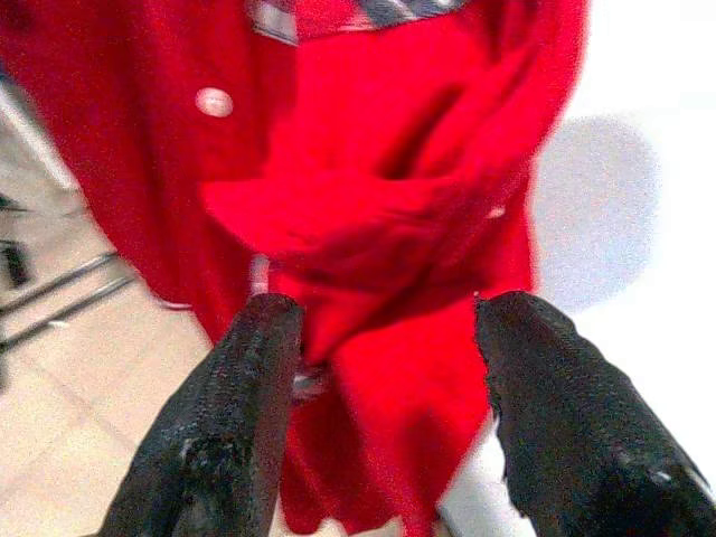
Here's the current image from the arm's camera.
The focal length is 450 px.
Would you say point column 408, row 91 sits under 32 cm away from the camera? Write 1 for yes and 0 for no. 1
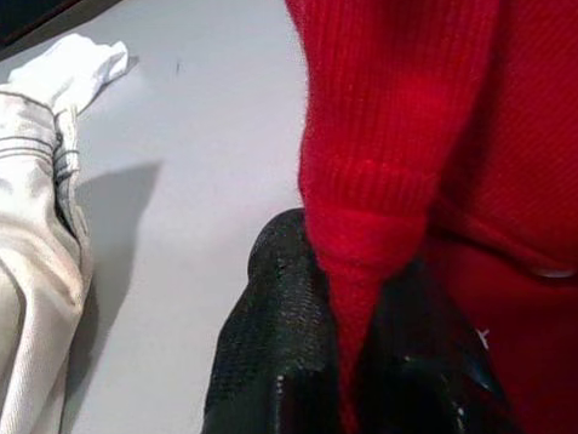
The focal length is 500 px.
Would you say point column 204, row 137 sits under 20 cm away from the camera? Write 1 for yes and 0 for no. 0
